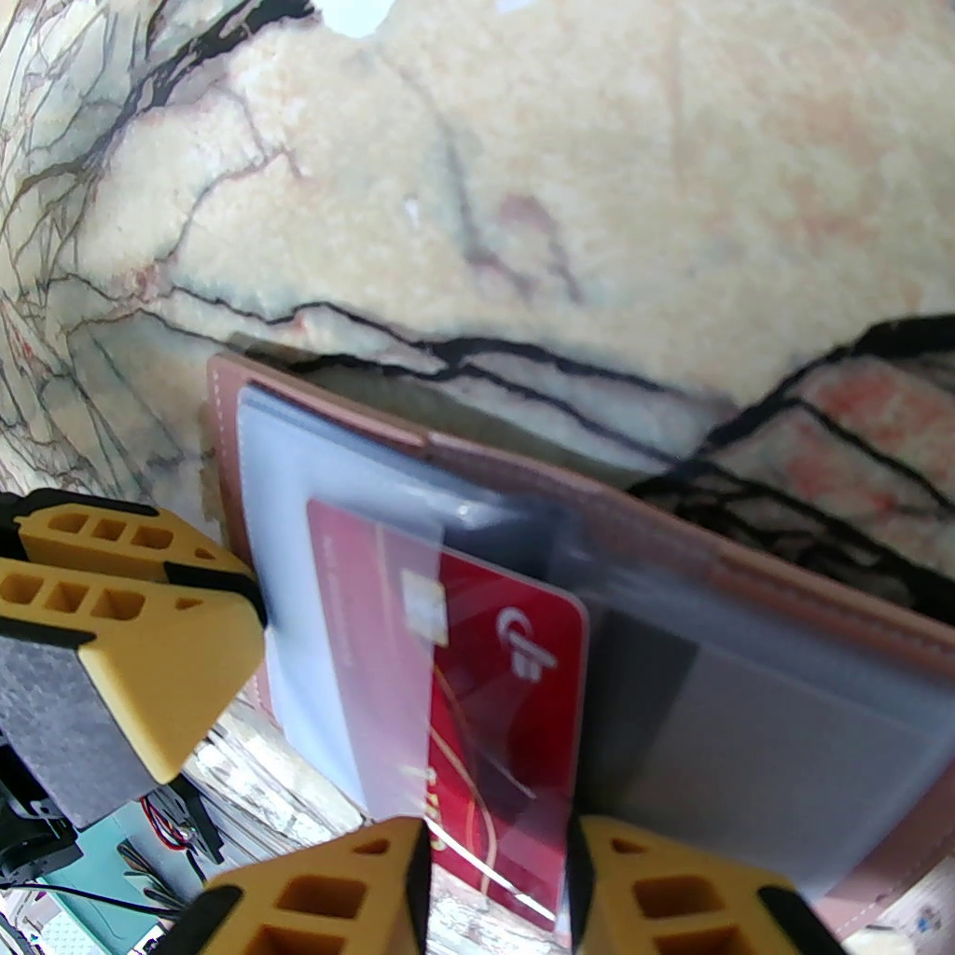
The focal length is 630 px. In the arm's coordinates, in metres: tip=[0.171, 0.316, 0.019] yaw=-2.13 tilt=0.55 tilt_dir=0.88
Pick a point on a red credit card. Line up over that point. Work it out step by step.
Red credit card: pixel (496, 670)
Spot straight below the gripper: (525, 785)
Error right in the picture ≈ -0.005 m
Error up in the picture ≈ 0.022 m
Picture right, in the arm's axes = (cos(yaw), sin(yaw)) = (cos(-2.13), sin(-2.13)) = (-0.531, -0.848)
Picture up, in the arm's axes = (-sin(yaw), cos(yaw)) = (0.848, -0.531)
Move = error right × picture right + error up × picture up = -0.005 × (-0.531, -0.848) + 0.022 × (0.848, -0.531) = (0.021, -0.007) m
Goal = tip + move = (0.171, 0.316) + (0.021, -0.007) = (0.192, 0.309) m
Distance to move = √(0.021² + (-0.007)²) = 0.022 m
Lined up already (within 0.02 m)? 0.022 ≥ 0.02, so no
